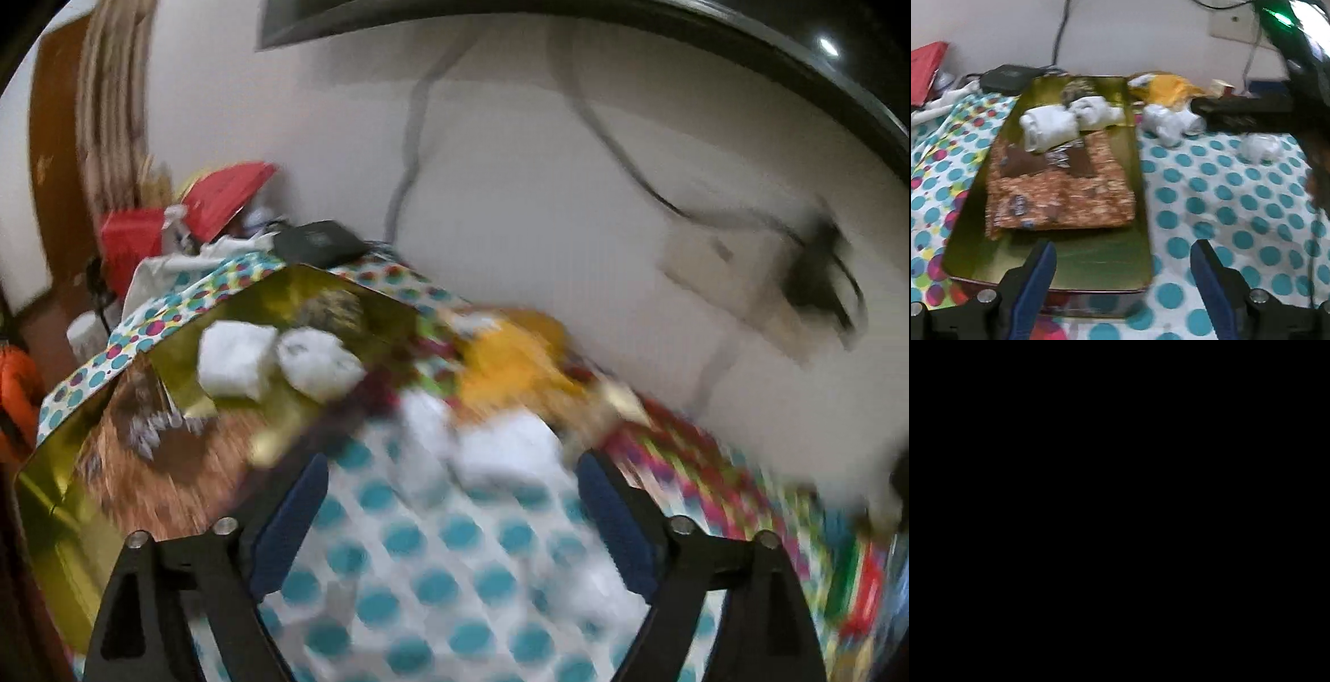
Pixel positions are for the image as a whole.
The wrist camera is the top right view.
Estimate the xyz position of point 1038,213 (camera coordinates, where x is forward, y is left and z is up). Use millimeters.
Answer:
(221, 71, -38)

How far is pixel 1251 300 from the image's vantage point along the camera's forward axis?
0.069 m

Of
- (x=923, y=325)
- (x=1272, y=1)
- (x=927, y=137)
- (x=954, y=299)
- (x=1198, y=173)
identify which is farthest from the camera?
(x=927, y=137)

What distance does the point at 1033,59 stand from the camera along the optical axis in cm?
52.9

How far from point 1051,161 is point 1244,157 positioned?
0.265m

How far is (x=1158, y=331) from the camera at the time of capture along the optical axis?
181 millimetres

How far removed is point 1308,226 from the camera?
258 millimetres

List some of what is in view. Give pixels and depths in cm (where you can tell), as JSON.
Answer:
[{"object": "dotted cloth", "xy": [1213, 218], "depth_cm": 27.0}, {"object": "gold tin", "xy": [1063, 262]}]

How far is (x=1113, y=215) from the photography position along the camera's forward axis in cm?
24.1

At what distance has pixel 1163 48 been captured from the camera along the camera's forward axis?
0.481m

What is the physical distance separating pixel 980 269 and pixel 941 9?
0.611 metres

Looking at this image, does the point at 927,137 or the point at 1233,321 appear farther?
the point at 927,137

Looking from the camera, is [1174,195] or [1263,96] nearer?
[1263,96]

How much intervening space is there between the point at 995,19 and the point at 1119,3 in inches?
10.73

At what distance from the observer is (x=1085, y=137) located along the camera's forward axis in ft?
0.957

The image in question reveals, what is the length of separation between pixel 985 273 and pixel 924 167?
21.6cm

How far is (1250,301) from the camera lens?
0.228 feet

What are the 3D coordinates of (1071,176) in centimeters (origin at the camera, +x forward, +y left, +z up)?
(25.2, 4.7, -0.6)
